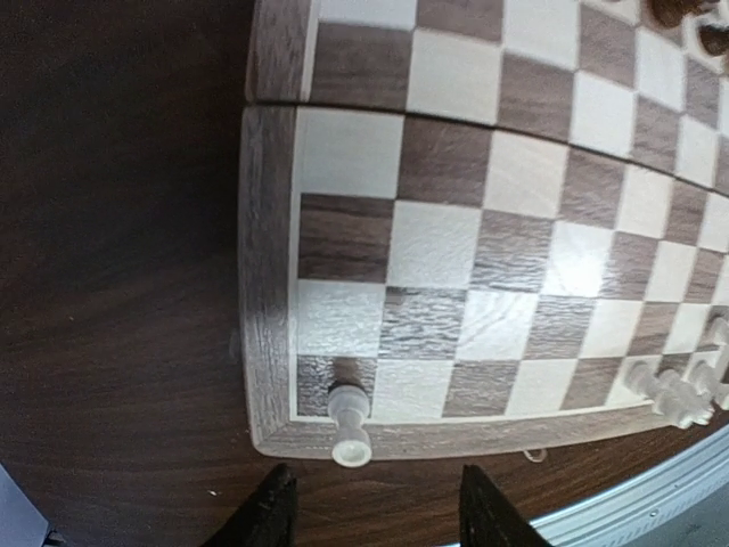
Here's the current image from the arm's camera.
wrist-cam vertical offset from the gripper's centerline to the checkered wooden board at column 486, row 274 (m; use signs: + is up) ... +0.034
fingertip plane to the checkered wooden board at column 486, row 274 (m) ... 0.063
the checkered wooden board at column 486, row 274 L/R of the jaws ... right
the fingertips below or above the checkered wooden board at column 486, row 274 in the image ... below
